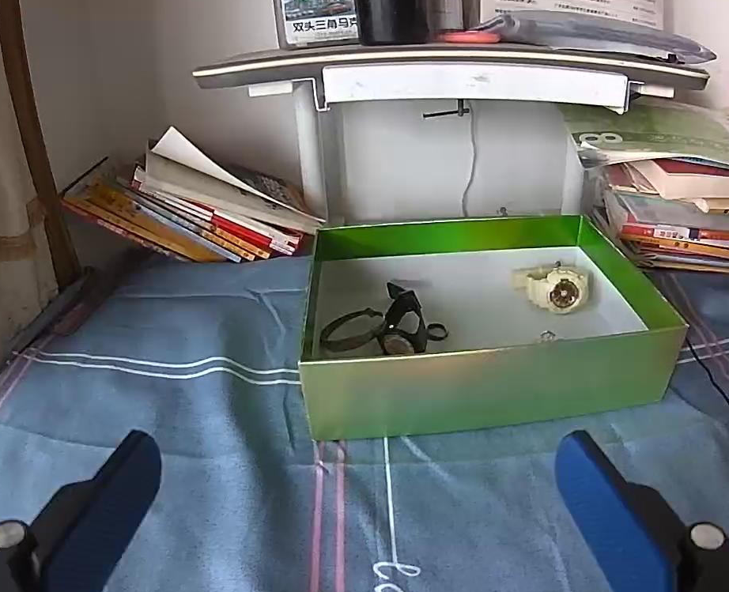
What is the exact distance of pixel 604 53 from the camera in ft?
1.090

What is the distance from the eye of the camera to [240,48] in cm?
57.2

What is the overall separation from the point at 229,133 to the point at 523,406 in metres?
0.527

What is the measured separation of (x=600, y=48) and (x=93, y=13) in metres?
0.646

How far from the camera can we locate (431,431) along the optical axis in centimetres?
32.7

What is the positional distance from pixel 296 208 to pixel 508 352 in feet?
1.219

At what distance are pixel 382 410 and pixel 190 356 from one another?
0.199 m

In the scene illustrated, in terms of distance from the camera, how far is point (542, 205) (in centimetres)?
68.3

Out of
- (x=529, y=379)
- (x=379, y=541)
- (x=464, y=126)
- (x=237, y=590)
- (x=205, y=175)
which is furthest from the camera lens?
(x=464, y=126)

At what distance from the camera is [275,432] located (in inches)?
13.30

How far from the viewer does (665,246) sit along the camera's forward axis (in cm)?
48.7

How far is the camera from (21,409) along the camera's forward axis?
1.162 feet

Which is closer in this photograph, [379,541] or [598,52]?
[379,541]

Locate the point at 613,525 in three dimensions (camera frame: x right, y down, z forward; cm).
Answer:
(4.9, 4.5, 7.8)

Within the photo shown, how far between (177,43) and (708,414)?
729 millimetres

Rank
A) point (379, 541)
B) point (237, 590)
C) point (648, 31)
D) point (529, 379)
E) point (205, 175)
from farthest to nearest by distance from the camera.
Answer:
point (205, 175) → point (648, 31) → point (529, 379) → point (379, 541) → point (237, 590)

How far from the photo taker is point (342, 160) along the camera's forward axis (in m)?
0.657

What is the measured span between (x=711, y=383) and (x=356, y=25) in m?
0.440

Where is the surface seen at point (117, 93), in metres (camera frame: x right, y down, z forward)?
(-0.355, -0.292, 0.593)

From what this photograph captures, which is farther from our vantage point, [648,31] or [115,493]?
[648,31]

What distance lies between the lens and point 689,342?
0.378 meters

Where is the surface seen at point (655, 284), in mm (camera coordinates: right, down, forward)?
(312, -13, 455)

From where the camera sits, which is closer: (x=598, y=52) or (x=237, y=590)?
(x=237, y=590)
